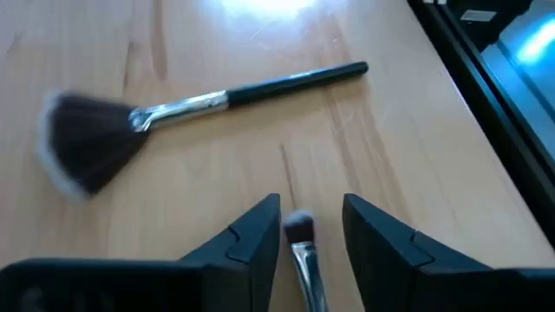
Need to know: does aligning with the fan brush at <208, 102> require a leftward move of the jaws? Reply YES or NO.
YES
What's the straight-line gap from fingertip to the small brush at <302, 234> (m)?
My estimate: 0.011 m.
For pointing straight at the fan brush at <208, 102>, is the needed shift up or down in the camera frame?
I'd say up.
Estimate the distance between the camera and the fan brush at <208, 102>. Measure in m.
I'd say 0.120 m.
